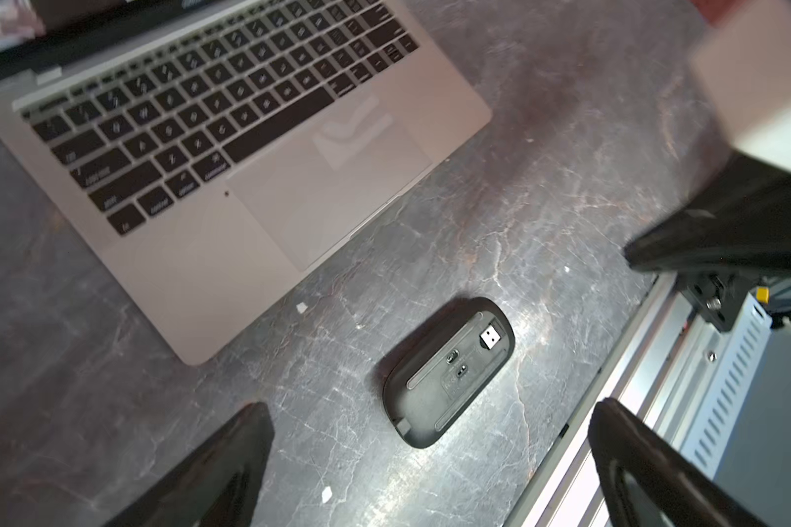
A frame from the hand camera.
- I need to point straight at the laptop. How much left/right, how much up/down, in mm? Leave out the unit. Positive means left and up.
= +166, +63
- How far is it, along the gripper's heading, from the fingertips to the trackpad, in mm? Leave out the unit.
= 184
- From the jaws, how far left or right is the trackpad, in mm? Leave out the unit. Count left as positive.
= +88
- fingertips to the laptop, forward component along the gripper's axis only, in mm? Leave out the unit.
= 212
